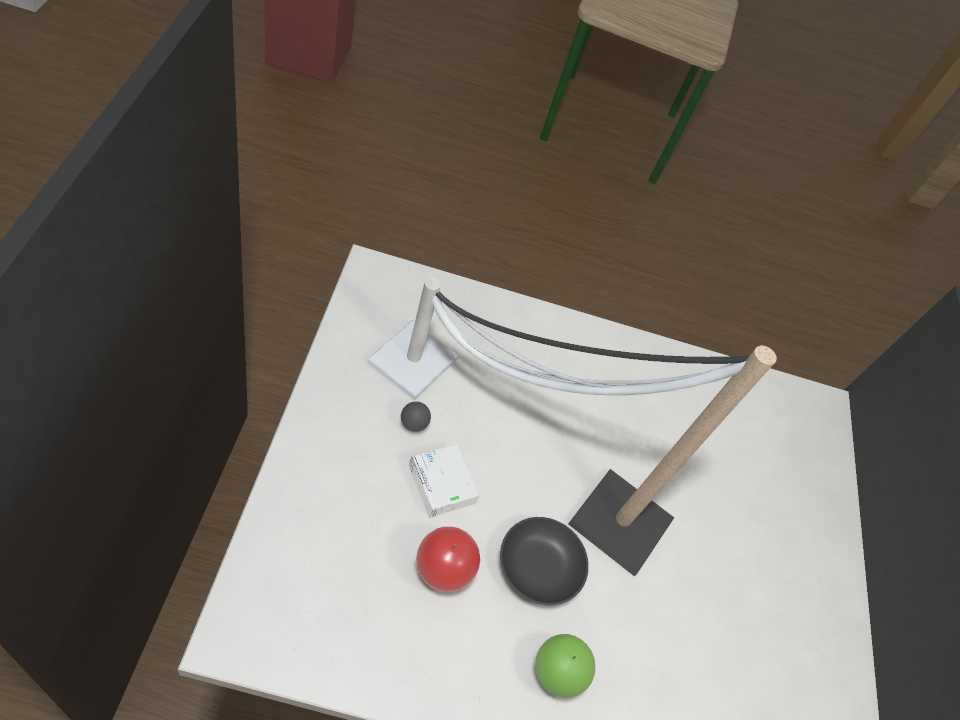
Planning a pinch grasp on the box: how wide is it? (in centimetres) A rough figure will do. Return JSON. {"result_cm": 7}
Planning a pinch grasp on the bowl: how wide is it? (in centimetres) A rough figure will do. Return JSON. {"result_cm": 12}
Could you work out the distance between the ball at pixel <415, 416> and the bowl at pixel <544, 561>? (in centimetres) A rough figure will do. Return JSON. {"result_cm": 26}
Guess how far the ball is from the lens. (in centimetres) A rough figure will do. Return JSON. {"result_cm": 112}
